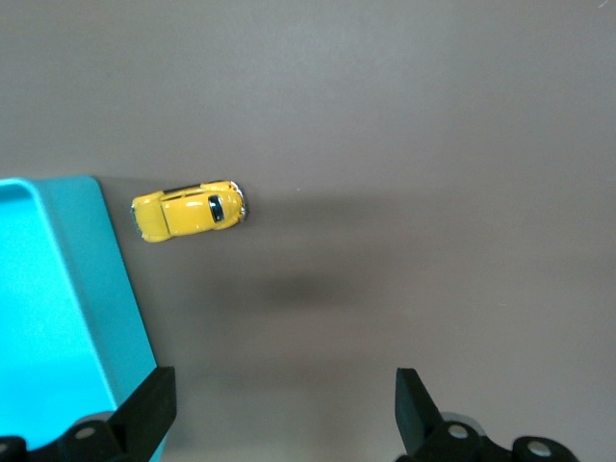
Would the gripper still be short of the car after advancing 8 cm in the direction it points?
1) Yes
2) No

1)

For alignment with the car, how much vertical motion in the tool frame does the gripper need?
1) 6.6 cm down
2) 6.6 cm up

2)

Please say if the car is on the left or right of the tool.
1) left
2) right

1)

